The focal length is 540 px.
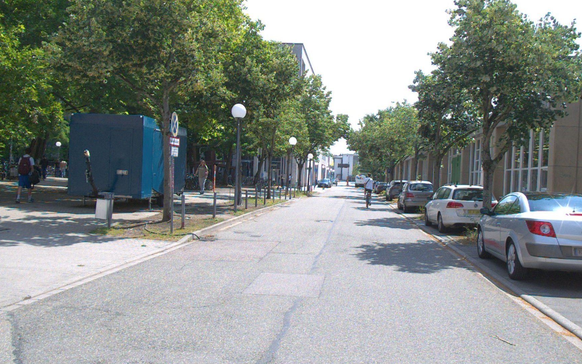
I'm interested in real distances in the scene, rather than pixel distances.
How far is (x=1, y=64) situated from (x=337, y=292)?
46.8 feet

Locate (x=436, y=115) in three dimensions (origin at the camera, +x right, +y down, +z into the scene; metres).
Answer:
(6.16, -2.69, 22.63)

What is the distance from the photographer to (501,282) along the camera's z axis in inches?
342

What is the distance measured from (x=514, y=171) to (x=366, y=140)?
2553 cm

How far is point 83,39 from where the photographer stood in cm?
1304

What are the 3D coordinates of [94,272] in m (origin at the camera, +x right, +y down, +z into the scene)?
(-3.12, 1.36, 8.67)

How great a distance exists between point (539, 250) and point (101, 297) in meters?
6.23

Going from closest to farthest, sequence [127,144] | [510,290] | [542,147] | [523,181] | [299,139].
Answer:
[510,290] < [127,144] < [542,147] < [523,181] < [299,139]

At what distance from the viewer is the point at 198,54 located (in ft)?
51.8

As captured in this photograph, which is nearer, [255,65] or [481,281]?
[481,281]

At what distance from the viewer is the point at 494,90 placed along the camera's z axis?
13100mm

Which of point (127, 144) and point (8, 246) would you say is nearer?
point (8, 246)

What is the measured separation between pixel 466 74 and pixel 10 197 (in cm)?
1770

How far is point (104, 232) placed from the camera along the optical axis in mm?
13147

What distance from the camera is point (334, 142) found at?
175 ft

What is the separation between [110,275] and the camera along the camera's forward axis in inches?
337

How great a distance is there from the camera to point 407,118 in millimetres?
32543

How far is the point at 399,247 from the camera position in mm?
13277

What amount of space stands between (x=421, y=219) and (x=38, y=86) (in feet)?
50.3

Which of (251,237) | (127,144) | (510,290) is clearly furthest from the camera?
(127,144)

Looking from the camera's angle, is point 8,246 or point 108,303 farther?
point 8,246

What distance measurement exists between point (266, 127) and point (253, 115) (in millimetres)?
4986

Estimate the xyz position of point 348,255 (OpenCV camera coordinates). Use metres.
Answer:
(1.22, 1.49, 11.41)
